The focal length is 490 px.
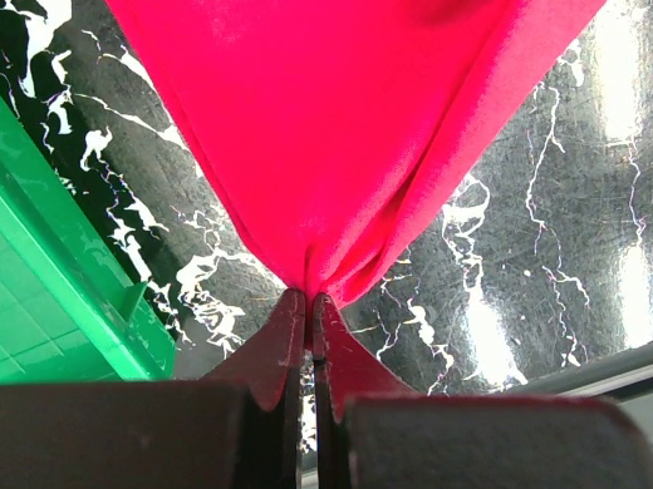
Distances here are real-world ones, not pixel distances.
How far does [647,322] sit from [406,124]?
0.221 m

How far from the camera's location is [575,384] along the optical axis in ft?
1.032

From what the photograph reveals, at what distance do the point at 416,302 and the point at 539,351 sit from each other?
89 mm

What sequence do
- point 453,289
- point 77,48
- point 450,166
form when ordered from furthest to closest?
point 453,289 > point 77,48 > point 450,166

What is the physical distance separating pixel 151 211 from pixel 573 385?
0.908ft

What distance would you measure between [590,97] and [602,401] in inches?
9.26

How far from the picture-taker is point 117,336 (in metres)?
0.192

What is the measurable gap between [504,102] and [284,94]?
82 mm

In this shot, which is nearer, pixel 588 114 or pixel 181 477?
pixel 181 477

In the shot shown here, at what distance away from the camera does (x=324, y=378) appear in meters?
0.082

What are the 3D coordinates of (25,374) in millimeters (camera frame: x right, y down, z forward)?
(-168, 73, 269)

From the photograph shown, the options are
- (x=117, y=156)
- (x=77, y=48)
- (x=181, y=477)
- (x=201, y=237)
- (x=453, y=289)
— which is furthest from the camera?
(x=453, y=289)

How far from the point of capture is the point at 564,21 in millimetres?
183

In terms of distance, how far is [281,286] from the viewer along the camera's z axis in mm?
261

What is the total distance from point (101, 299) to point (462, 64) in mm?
165

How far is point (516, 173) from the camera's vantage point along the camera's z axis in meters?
0.243

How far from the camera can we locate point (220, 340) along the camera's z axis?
273mm

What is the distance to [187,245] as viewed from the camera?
0.802ft

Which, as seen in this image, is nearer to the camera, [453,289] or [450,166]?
[450,166]

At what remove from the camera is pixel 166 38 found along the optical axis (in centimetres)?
17.5

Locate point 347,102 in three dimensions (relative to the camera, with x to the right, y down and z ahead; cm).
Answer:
(0.8, -5.4, 18.6)

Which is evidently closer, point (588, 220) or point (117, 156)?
point (117, 156)

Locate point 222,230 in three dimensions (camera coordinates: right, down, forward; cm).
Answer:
(-5.1, -0.7, 24.2)
